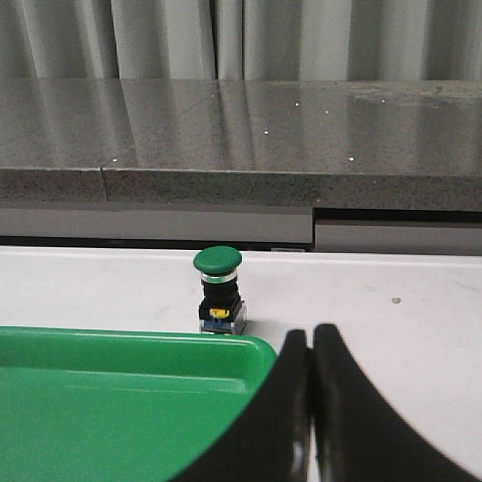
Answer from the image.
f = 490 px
claw alignment to the green tray at x=90, y=406 (cm; positive means right and up): -15.8, -17.1
the green tray at x=90, y=406 depth along approach from the gripper tips (cm): 18.8
fingertip-to-green cap at x=217, y=260 distance (cm): 28.1
